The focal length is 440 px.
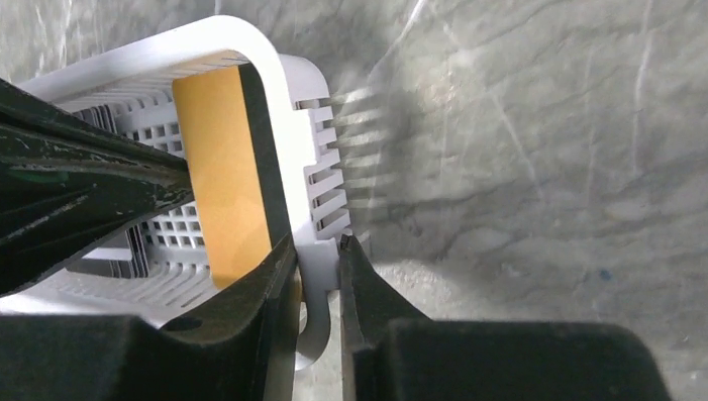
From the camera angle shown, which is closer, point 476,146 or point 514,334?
point 514,334

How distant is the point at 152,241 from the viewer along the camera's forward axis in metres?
0.20

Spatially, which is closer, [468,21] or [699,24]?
[699,24]

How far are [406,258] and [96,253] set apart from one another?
0.16 meters

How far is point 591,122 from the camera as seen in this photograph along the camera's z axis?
117 mm

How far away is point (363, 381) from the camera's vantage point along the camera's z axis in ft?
0.16

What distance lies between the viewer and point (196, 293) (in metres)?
0.18

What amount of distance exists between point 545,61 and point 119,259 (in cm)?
19.8

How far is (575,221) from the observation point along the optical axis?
0.12 m

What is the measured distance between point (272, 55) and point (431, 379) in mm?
102

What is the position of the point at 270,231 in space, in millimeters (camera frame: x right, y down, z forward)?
(-30, 11, 157)

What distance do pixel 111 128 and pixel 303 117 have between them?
12.6 cm

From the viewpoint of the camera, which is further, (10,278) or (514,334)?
(10,278)

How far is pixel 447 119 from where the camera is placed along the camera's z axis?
0.14 metres

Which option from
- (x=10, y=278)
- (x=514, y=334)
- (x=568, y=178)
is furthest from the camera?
(x=10, y=278)

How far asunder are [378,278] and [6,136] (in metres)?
0.12

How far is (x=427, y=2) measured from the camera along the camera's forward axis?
5.03 inches

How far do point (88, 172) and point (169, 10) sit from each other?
0.255 feet

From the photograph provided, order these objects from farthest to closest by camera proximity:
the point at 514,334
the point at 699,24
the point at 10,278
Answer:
the point at 10,278 > the point at 699,24 > the point at 514,334

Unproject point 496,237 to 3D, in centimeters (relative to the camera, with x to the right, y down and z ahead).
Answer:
(4.4, 1.1, 13.7)

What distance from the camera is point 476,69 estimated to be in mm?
127

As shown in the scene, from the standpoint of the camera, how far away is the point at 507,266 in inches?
5.43

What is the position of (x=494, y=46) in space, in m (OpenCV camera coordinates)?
(0.039, -0.043, 0.123)
